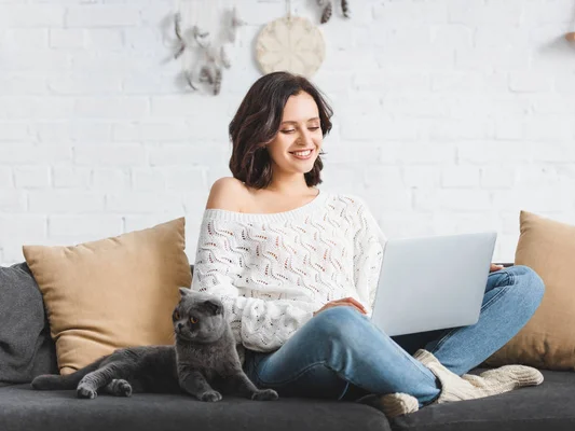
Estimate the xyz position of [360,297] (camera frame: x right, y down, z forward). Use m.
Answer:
(0.20, 0.23, 2.61)

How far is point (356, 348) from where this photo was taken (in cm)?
210

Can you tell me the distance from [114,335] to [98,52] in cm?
129

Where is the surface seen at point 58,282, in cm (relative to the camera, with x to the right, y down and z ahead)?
(-63, 19, 264)

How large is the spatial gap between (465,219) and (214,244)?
1324 mm

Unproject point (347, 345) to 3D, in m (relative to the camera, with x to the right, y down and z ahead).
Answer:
(0.13, 0.29, 2.10)

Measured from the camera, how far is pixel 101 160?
11.5ft

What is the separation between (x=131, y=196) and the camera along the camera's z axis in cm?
351

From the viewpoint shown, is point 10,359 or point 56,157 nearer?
point 10,359

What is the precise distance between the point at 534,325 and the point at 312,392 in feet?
2.55

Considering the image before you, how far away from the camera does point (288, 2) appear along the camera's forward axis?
11.4ft

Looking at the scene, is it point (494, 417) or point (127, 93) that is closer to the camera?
point (494, 417)

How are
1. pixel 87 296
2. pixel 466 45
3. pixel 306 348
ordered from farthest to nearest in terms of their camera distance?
pixel 466 45, pixel 87 296, pixel 306 348

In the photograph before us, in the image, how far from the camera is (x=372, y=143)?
3498 millimetres

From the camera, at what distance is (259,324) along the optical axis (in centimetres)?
233

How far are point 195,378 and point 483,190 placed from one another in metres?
1.67

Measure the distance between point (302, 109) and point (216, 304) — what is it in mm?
714

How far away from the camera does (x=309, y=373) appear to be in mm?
2176

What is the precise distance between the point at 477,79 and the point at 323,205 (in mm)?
1097

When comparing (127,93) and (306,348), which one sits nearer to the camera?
(306,348)

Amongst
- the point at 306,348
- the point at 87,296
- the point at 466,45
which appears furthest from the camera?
the point at 466,45

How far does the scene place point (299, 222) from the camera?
8.54ft

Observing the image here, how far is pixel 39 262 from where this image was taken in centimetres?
266
